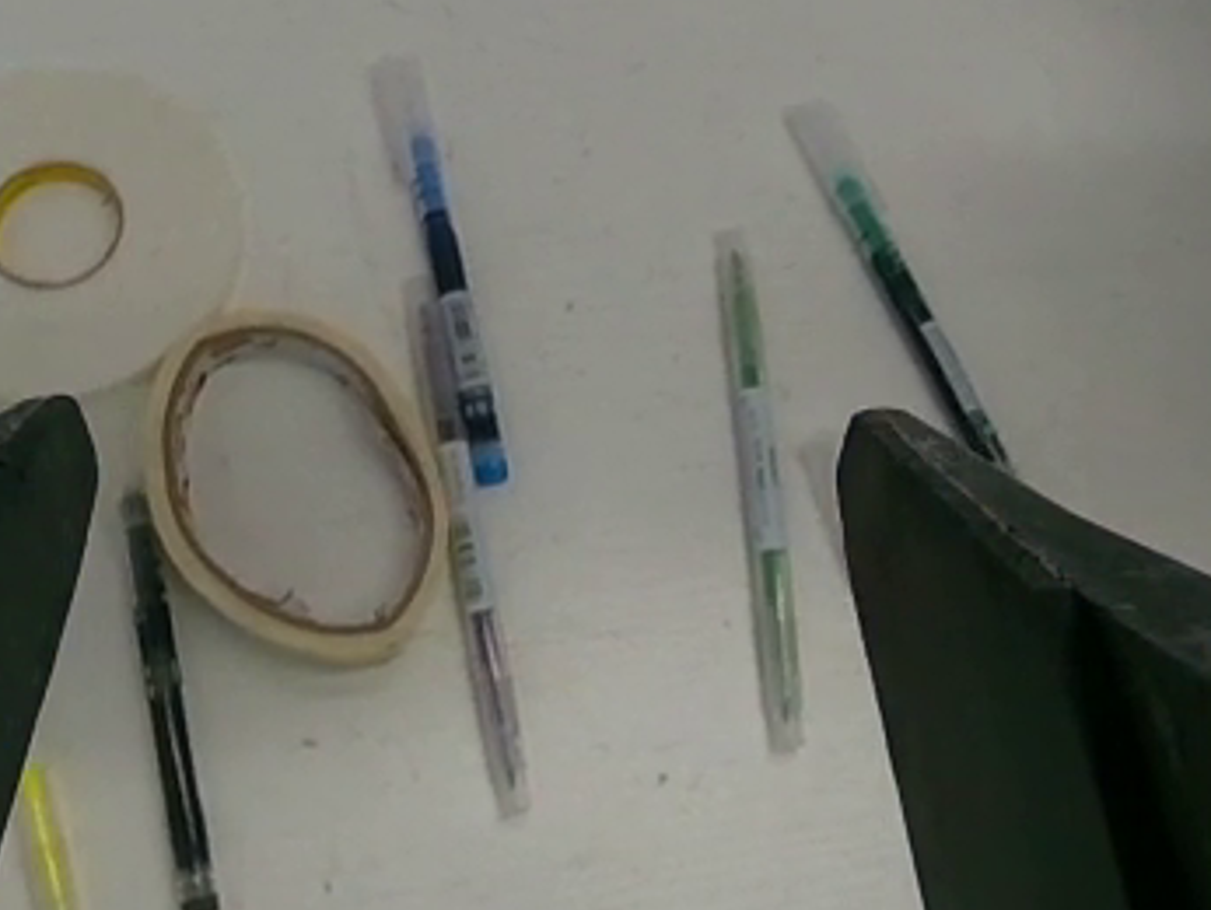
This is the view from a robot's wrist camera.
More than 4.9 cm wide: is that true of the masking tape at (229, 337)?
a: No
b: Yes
b: Yes
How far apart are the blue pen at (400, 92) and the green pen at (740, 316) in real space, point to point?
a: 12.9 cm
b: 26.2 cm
a: 12.9 cm
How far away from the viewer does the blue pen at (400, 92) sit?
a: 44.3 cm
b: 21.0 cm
a: 44.3 cm
